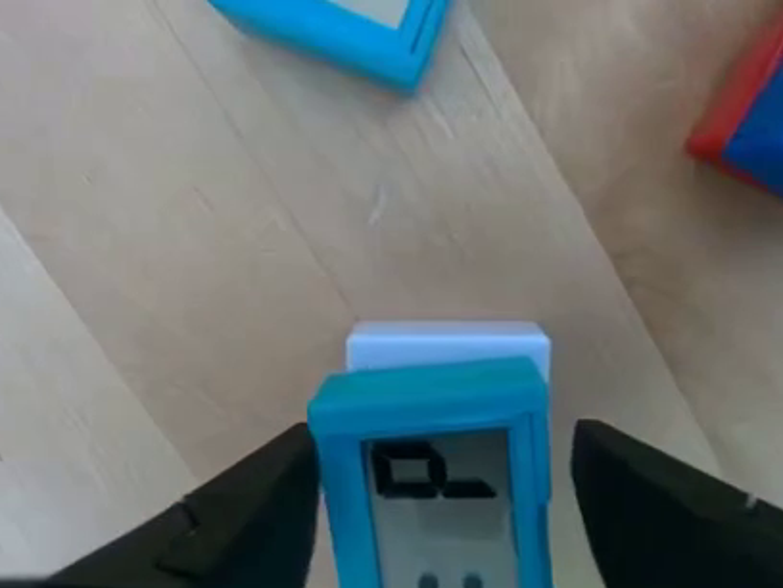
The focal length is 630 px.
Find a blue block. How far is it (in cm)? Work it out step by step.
Position in the image: (423, 404)
Opposite edges: (332, 538), (545, 523)
Apparent size = √((545 − 332)² + (538 − 523)²) = 214 px
Physical size ≈ 3.3 cm
Depth = focal length × physical size ÷ apparent size = 630 × 3.3 ÷ 214 = 9.7 cm
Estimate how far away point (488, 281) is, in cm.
11.8
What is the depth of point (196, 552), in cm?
6.3
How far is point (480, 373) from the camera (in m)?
0.095
